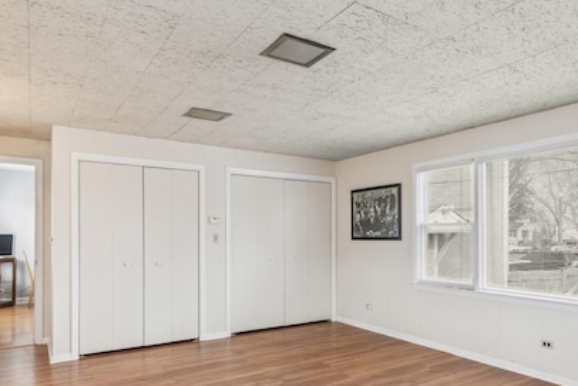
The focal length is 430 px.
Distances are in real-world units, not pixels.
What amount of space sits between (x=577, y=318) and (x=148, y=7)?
3.87m

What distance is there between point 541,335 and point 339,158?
12.4 feet

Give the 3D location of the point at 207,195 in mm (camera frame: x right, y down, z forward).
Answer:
(-1013, 58, 5770)

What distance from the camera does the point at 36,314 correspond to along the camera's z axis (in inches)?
225

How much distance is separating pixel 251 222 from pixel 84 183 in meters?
2.01

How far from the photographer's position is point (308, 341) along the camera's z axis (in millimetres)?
5307

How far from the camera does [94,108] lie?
14.3 ft

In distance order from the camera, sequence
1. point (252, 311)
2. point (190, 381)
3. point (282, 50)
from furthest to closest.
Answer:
point (252, 311), point (190, 381), point (282, 50)

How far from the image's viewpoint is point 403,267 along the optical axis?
5.36m

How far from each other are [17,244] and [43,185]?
4100 millimetres

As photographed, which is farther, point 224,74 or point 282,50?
point 224,74

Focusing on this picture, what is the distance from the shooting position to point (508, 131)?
413 centimetres

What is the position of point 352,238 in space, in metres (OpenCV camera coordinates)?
(0.96, 0.68, 6.32)

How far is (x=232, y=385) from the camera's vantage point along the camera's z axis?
3816mm

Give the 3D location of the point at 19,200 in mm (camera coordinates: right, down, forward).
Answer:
(-5135, 190, 9196)

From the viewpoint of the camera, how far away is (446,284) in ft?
15.6

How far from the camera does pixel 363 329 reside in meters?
5.85

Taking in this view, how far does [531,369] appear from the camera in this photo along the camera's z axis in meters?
3.67

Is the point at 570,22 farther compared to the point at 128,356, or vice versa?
the point at 128,356

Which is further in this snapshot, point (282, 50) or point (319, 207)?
point (319, 207)

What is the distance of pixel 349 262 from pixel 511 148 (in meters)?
3.00

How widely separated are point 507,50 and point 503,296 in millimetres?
2463

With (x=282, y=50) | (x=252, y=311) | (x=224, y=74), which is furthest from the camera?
(x=252, y=311)
